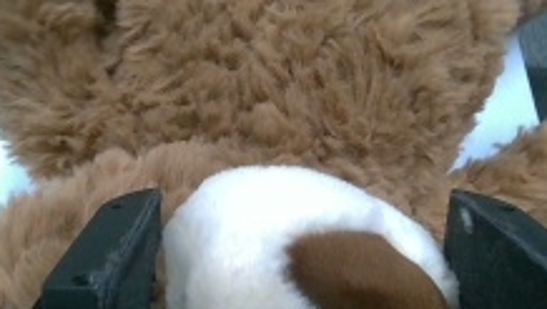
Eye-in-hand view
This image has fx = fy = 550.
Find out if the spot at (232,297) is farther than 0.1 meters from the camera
no

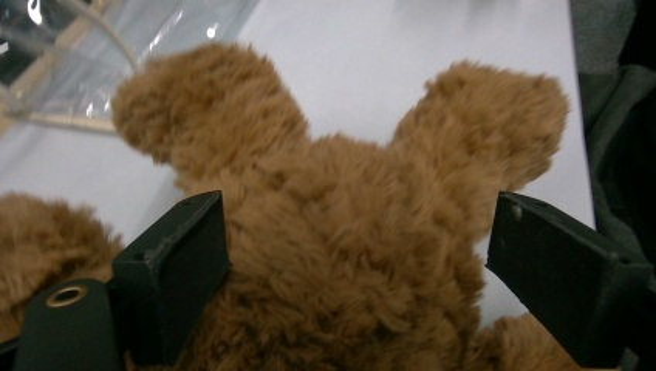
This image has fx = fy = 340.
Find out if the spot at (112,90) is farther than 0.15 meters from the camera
yes

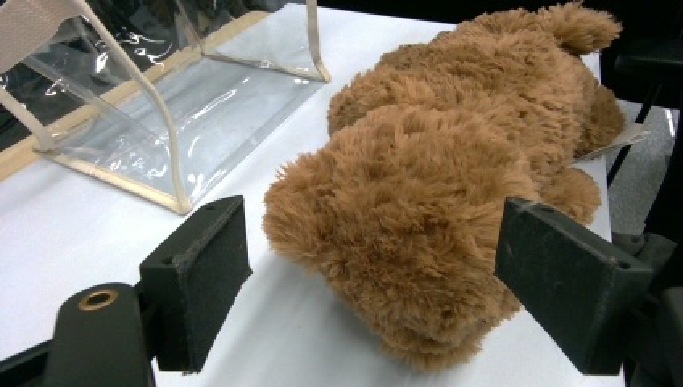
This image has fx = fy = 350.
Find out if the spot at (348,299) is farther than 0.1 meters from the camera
yes

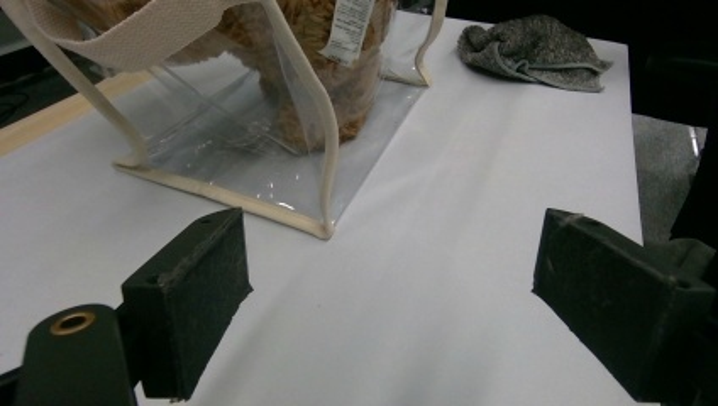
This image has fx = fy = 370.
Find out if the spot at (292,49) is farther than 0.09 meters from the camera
yes

